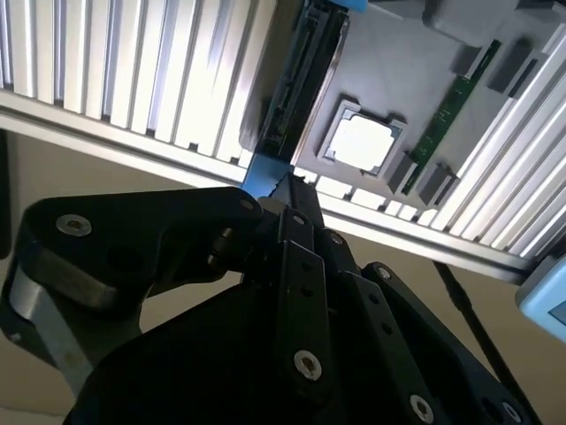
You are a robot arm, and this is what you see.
[request] Which is farther away in this picture, the spot at pixel (538, 263) or the spot at pixel (315, 243)?
[reply] The spot at pixel (538, 263), by depth.
[request] For this image, determine the depth of the spot at pixel (290, 88).
[reply] Somewhere near 151 millimetres.
[request] What is the distance between the spot at pixel (178, 185) and the spot at pixel (383, 33), measured point to point?
[reply] It's about 236 millimetres.
[request] What's the depth to the spot at pixel (384, 351)?
[reply] That's 76 millimetres.
